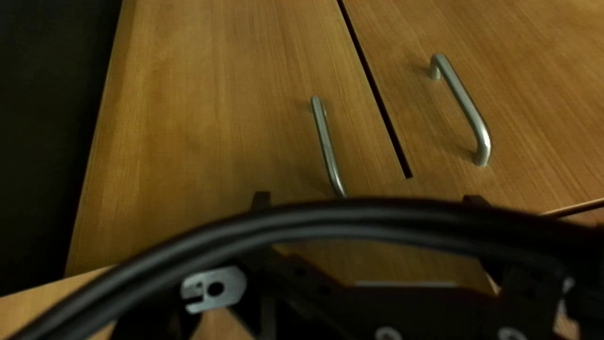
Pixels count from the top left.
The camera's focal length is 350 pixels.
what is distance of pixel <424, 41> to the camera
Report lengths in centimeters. 33.0 centimeters.
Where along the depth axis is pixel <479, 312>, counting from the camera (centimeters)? 8.5 centimeters.
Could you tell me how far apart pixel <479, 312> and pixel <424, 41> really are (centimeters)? 30.0 centimeters.
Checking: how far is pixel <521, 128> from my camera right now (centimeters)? 25.5 centimeters.
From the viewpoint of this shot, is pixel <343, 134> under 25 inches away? Yes.
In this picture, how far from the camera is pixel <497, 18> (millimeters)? 315 millimeters.
